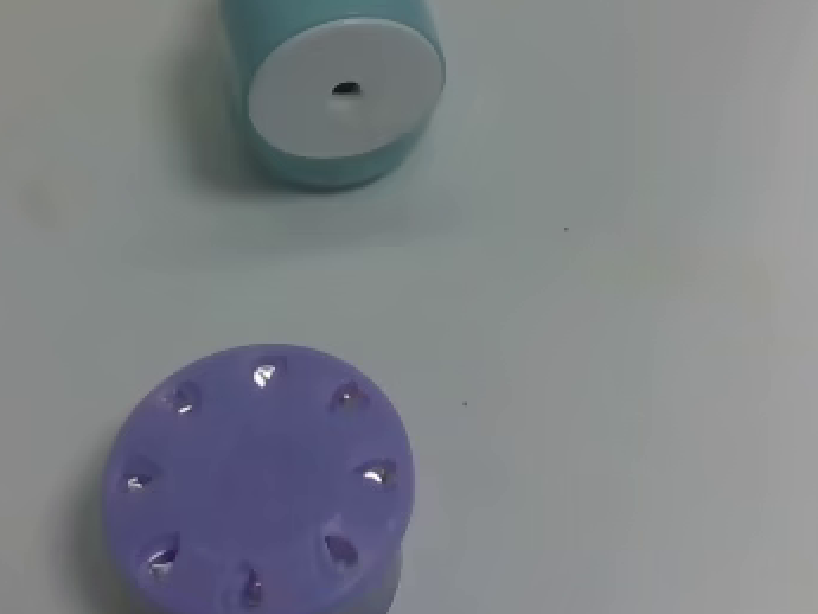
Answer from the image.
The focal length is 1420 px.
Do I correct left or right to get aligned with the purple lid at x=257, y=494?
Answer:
left
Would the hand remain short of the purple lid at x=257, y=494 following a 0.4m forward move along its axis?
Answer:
No
